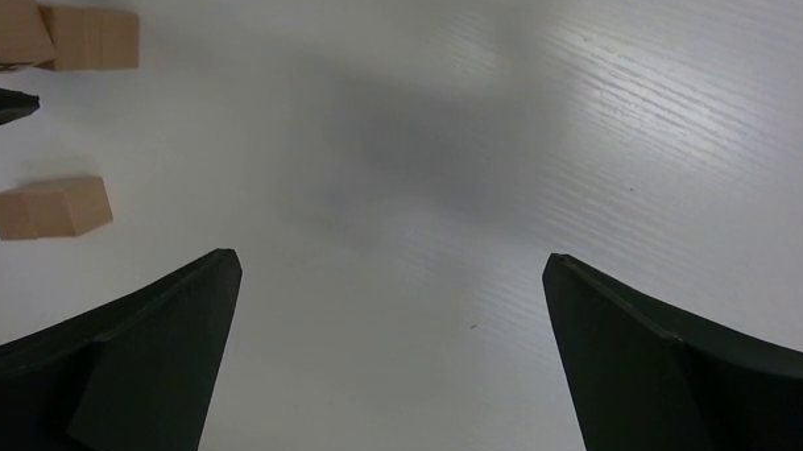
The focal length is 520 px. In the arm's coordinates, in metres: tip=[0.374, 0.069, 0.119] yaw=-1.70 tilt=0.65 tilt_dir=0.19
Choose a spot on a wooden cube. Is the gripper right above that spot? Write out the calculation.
Wooden cube: at (58, 209)
Where the gripper would land: (446, 170)
Error right in the image: about -0.226 m
Error up in the image: about -0.028 m
Image right, in the arm's axes = (cos(yaw), sin(yaw)) = (cos(-1.70), sin(-1.70)) = (-0.129, -0.992)
Image up, in the arm's axes = (-sin(yaw), cos(yaw)) = (0.992, -0.129)
Move = error right * image right + error up * image up = -0.226 * (-0.129, -0.992) + (-0.028) * (0.992, -0.129) = (0.001, 0.228) m
Goal = tip + move = (0.374, 0.069) + (0.001, 0.228) = (0.375, 0.297) m
Distance to move = sqrt(0.001^2 + 0.228^2) = 0.228 m
Lined up (within 0.02 m)? 0.228 >= 0.02, so no
